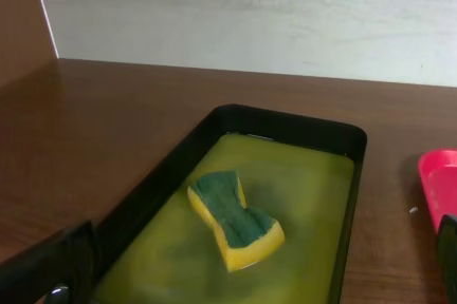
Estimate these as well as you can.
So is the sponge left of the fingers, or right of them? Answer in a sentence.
Pretty sure it's left.

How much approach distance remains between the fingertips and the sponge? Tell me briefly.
About 139 mm.

